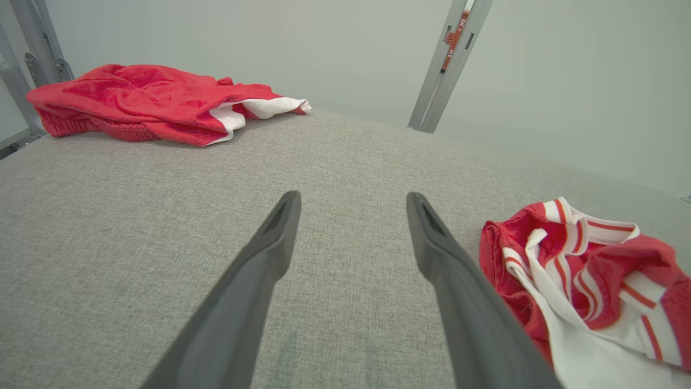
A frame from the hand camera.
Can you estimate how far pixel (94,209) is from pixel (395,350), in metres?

~0.243 metres.

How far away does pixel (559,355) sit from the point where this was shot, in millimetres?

~154 millimetres.

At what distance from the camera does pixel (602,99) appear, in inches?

~25.6 inches.

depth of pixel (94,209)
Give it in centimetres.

~19.6 centimetres.

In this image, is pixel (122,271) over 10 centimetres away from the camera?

Yes.

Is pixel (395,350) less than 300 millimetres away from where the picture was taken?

Yes.

